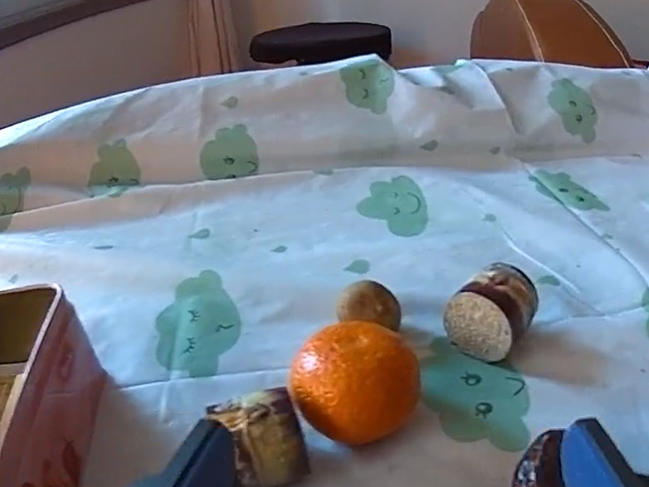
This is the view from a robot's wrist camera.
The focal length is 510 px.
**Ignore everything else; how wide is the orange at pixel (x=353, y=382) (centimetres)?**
4.5 cm.

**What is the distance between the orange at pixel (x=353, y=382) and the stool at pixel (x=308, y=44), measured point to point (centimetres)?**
195.2 cm.

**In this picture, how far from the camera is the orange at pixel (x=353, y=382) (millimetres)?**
164 mm.

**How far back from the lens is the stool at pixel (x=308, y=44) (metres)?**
1.805 m.

